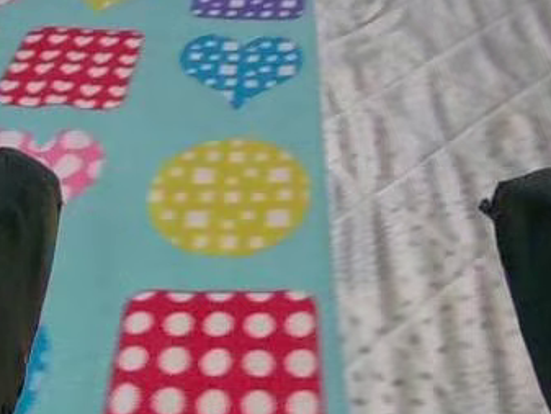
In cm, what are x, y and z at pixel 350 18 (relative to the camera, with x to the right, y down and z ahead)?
(8.7, -21.9, 76.6)

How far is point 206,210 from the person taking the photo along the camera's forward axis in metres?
0.548

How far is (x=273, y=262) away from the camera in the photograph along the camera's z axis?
1.677ft

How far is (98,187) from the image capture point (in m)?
0.562

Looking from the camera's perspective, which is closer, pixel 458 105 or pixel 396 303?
pixel 396 303

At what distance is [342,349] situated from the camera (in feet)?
1.523

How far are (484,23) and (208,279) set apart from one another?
472mm

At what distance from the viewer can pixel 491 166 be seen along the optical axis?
1.955 ft

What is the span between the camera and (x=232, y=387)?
0.438 m

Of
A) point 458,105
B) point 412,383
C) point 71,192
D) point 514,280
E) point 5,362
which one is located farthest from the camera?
point 458,105

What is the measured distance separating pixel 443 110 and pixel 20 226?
60.9cm

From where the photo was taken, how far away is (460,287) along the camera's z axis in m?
0.504

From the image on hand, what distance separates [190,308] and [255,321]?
1.89 inches

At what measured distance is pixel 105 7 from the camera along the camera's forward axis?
2.508 feet

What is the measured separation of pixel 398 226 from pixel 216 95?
0.758ft

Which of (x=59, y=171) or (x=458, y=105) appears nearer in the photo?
(x=59, y=171)

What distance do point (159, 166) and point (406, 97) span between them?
256 millimetres

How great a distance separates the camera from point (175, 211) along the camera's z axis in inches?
21.47

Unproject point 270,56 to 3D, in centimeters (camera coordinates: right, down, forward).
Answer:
(-0.5, -16.2, 70.8)

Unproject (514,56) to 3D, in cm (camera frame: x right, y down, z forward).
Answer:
(25.3, -16.1, 71.6)

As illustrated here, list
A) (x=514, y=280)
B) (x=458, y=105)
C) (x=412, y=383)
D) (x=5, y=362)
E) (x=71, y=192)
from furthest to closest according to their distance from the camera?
1. (x=458, y=105)
2. (x=71, y=192)
3. (x=412, y=383)
4. (x=514, y=280)
5. (x=5, y=362)

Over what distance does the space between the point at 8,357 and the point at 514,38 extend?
0.754 meters

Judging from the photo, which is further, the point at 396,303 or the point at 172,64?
the point at 172,64
